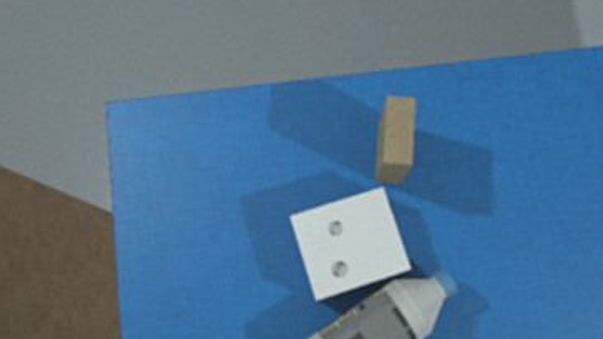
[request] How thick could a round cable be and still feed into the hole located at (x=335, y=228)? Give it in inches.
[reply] 0.6 inches
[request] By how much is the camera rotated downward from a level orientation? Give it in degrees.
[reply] 78°
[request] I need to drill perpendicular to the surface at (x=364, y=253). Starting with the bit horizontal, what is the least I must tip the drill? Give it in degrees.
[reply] 90°
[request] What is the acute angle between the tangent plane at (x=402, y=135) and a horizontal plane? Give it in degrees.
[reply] 0°
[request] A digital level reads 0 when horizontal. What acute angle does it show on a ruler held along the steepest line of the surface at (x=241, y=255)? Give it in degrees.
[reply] 0°
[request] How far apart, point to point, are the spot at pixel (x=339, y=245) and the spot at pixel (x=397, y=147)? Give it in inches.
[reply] 4.8 inches
